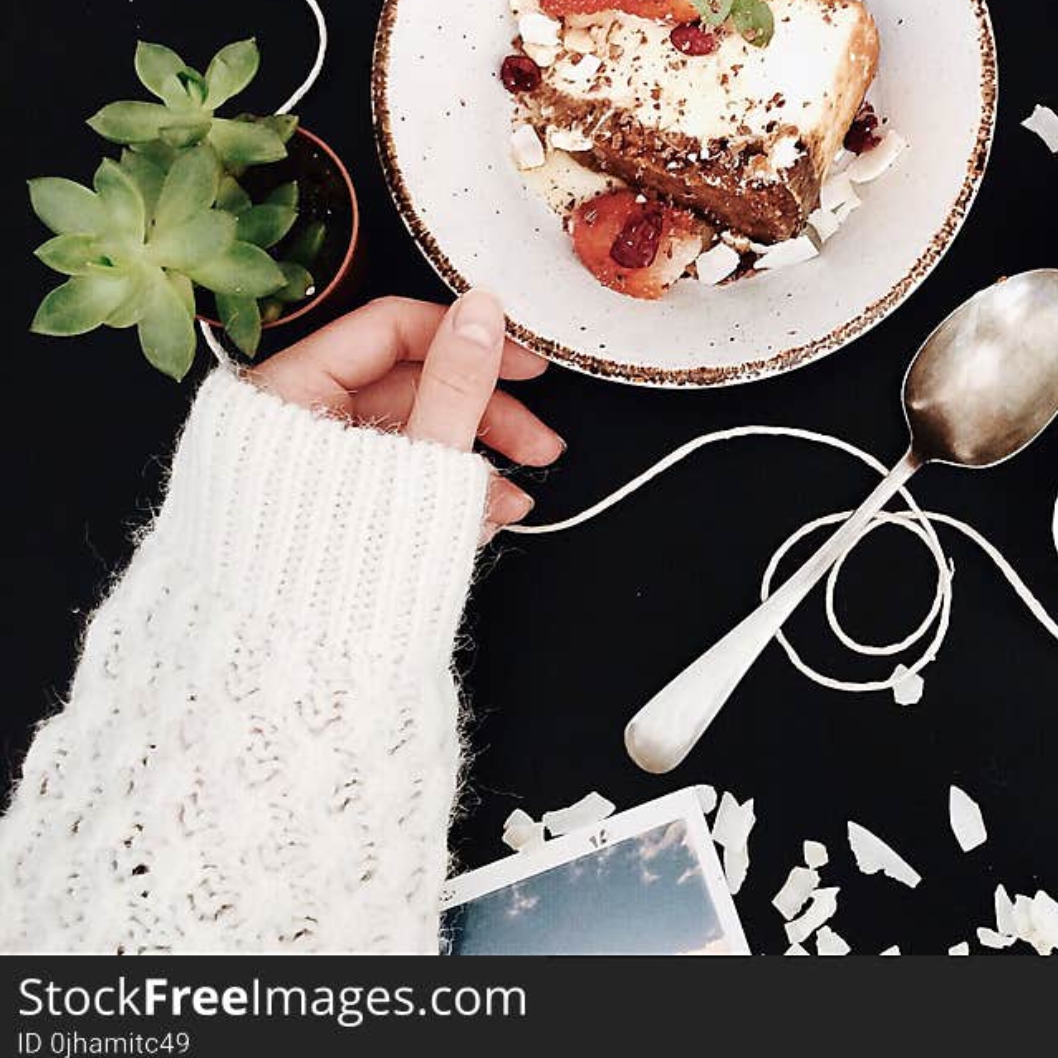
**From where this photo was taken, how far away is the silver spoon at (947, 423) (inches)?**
25.1 in

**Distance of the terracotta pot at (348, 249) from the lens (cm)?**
62.6 cm

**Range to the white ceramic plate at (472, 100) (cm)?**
64.7 cm

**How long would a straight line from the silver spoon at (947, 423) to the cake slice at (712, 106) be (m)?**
0.117 m

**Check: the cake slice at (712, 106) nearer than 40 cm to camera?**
no

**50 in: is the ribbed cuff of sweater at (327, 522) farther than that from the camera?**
no

